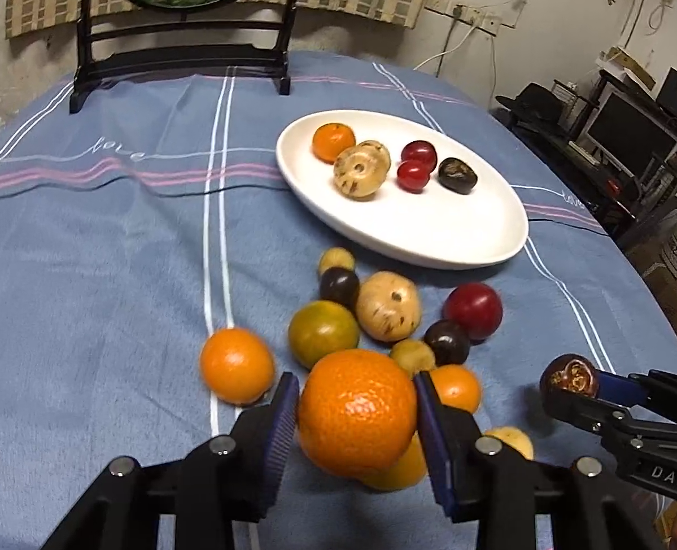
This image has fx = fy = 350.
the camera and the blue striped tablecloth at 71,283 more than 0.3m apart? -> no
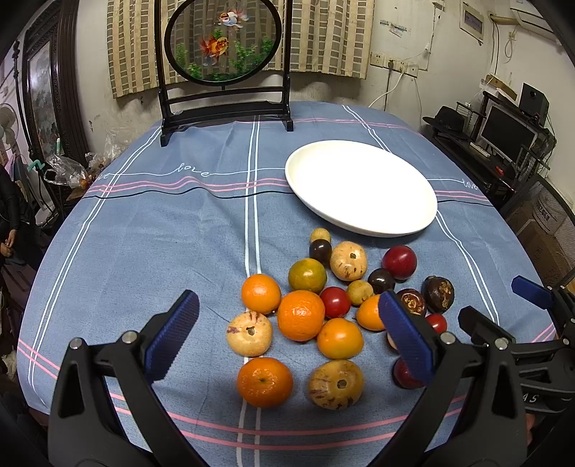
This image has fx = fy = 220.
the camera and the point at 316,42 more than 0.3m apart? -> yes
